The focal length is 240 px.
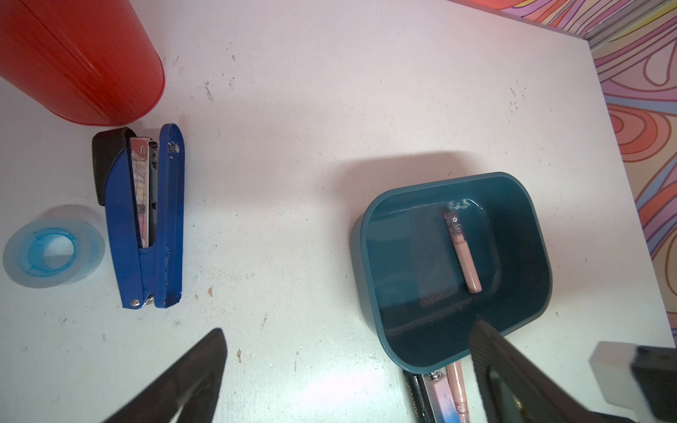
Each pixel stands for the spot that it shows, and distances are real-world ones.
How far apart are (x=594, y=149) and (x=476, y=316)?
464 mm

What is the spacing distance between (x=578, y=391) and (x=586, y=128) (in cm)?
46.3

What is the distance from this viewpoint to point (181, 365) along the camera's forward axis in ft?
0.25

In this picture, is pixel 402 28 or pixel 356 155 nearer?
pixel 356 155

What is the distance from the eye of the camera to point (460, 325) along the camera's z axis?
285mm

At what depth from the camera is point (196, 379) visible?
0.08 meters

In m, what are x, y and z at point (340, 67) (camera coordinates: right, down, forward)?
(0.001, -0.179, 0.321)

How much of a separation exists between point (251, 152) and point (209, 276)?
0.13 m

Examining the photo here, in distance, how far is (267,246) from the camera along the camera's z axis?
25.2cm

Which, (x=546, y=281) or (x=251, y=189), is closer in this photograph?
(x=251, y=189)

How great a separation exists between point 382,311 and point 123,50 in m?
0.33

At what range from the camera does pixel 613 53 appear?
0.55m

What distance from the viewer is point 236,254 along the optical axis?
0.793 feet

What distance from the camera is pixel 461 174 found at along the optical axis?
357 millimetres

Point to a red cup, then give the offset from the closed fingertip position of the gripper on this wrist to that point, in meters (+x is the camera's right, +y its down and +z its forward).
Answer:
(80, 62), offset (-0.180, -0.145, 0.069)

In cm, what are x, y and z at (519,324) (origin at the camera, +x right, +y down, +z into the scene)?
(20.4, 12.3, 26.6)

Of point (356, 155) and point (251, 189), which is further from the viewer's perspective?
point (356, 155)

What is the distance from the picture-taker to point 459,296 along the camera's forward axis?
12.41 inches
